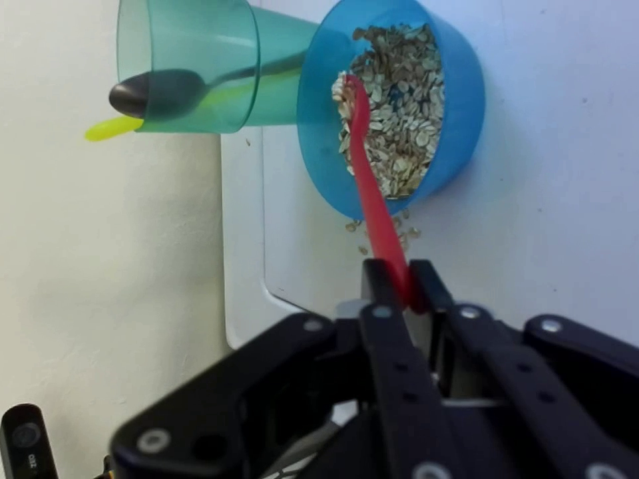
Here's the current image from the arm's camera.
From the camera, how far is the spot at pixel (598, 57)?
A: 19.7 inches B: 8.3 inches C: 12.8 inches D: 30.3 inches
B: 8.3 inches
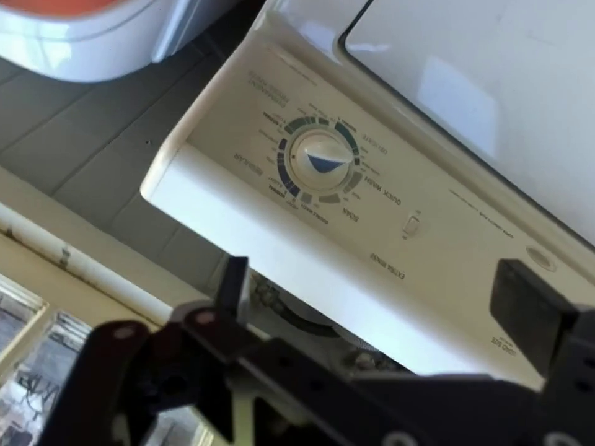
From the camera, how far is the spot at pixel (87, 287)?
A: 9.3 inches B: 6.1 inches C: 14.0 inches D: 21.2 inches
D: 21.2 inches
